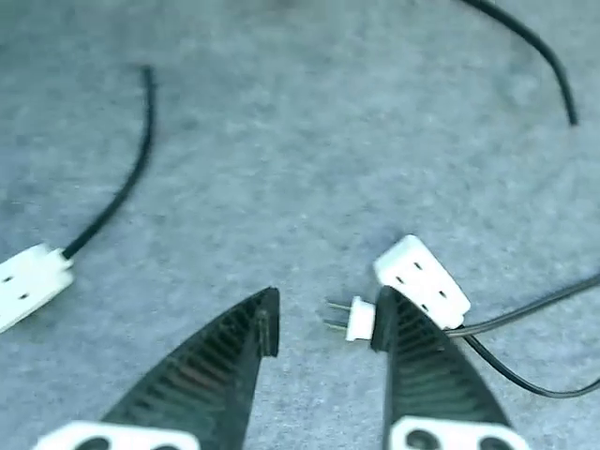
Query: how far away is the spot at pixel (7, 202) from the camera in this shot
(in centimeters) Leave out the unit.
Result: 22.4
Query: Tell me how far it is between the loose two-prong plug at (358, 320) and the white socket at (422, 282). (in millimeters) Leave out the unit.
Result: 40
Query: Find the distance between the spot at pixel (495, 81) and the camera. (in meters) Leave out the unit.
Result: 0.212
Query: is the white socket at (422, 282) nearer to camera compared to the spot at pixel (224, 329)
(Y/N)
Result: N
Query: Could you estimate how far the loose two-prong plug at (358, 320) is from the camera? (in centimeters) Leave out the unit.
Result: 23.1
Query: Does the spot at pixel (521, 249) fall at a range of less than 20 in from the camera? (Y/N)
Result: Y
